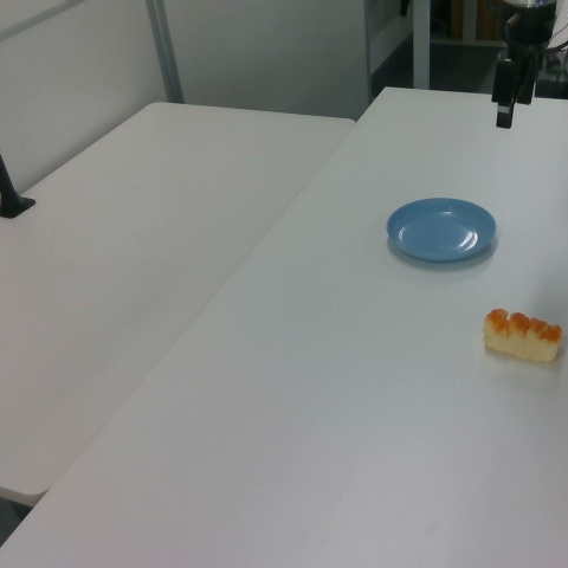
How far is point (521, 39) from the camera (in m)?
0.969
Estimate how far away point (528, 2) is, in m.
0.933
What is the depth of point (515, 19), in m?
0.959
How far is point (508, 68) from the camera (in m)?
0.967
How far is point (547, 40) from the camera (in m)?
0.977
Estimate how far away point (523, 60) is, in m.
0.993
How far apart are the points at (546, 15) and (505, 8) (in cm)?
5.4
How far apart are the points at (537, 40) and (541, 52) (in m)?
0.098
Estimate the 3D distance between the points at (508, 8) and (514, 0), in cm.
2.4
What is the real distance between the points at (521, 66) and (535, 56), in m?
0.042
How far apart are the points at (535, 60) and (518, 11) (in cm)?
9.1
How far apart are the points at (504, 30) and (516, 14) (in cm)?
2.7
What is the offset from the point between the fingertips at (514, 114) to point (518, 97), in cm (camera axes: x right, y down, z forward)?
1.4, -3.2, 2.8
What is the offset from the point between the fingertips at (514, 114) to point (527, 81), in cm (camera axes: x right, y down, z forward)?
2.1, -5.1, 0.8
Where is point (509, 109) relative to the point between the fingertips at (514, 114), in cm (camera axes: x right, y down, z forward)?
-2.0, 0.6, -5.4
